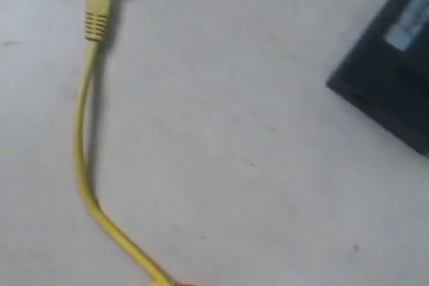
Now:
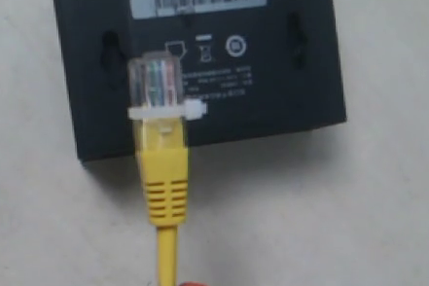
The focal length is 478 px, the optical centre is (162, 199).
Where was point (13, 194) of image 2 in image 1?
[344, 175]
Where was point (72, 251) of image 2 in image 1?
[397, 204]
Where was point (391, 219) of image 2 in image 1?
out of view
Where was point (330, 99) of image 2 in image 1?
out of view
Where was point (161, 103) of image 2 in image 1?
out of view
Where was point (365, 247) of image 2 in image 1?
out of view
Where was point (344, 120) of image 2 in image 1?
out of view
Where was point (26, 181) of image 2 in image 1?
[351, 164]
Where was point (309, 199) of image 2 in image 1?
out of view
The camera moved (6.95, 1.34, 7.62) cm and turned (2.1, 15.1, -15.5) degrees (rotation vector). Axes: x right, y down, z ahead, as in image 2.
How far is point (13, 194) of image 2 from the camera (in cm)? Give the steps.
Same point in image 1: (344, 175)
Lens distortion: small
Without the rotation = (344, 175) rotated by (-2.1, -15.1, 15.5) degrees = (209, 223)
Disparity in x = 209 − 13 = 196 px
Pixels from centre = 209 − 162 = 47 px
Depth = (focal length × move right − pixels from centre × move ahead) / disparity = (478 × 6.95 − 47 × 7.62) / 196 = (3322.1 − 358.14) / 196 = 2963.96 / 196 = 15.1 cm
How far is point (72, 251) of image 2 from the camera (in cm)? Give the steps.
Same point in image 1: (397, 204)
Lens distortion: small
Without the rotation = (397, 204) rotated by (-2.1, -15.1, 15.5) degrees = (246, 262)
Disparity in x = 246 − 72 = 174 px
Pixels from centre = 246 − 162 = 84 px
Depth = (focal length × move right − pixels from centre × move ahead) / disparity = (478 × 6.95 − 84 × 7.62) / 174 = (3322.1 − 640.08) / 174 = 2682.02 / 174 = 15.4 cm
